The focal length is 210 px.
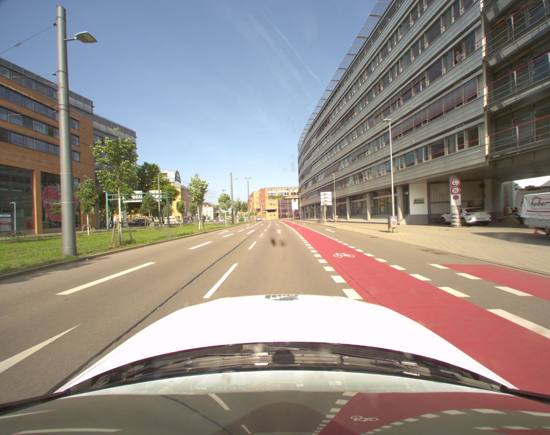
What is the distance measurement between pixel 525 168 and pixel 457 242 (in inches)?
524

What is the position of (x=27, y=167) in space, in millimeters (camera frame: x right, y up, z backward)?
(-39954, 7724, -32688)

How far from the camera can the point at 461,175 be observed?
59.9ft

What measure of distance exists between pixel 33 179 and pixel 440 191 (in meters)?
58.2

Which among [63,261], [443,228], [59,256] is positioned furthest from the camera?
[443,228]

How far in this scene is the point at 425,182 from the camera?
21.6 m

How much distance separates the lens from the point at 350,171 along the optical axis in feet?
105

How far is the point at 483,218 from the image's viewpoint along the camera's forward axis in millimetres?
16267

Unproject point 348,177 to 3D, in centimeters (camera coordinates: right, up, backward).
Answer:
(1116, 612, -3300)

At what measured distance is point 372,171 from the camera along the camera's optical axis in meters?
27.1

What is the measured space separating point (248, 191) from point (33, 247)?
182 feet

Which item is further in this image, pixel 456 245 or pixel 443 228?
pixel 443 228

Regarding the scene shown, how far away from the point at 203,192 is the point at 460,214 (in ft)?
80.1

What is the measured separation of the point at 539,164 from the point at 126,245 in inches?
1070

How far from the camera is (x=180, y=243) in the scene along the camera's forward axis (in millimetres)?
11723

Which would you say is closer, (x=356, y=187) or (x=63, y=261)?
(x=63, y=261)

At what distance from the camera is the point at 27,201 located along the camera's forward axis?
108 feet

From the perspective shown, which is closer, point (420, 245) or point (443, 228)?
point (420, 245)

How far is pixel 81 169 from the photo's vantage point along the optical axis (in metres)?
41.7

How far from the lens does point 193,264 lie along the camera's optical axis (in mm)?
6520

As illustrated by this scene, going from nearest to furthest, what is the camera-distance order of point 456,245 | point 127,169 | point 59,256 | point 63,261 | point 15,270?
point 15,270, point 63,261, point 59,256, point 456,245, point 127,169

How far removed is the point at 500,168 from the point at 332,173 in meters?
23.1

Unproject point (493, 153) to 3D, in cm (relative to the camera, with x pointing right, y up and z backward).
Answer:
(1413, 410, -1358)
